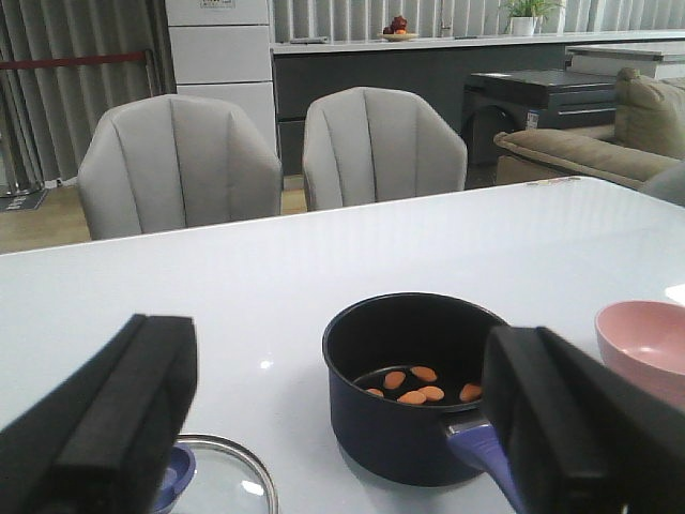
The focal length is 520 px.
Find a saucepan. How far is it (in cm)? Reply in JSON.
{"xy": [389, 339], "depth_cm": 53.5}
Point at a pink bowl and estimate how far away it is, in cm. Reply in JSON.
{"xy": [640, 332], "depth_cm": 56.0}
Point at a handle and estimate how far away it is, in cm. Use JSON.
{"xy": [474, 444], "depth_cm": 34.4}
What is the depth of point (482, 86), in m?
2.427
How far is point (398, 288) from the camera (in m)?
0.722
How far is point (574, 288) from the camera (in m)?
0.713
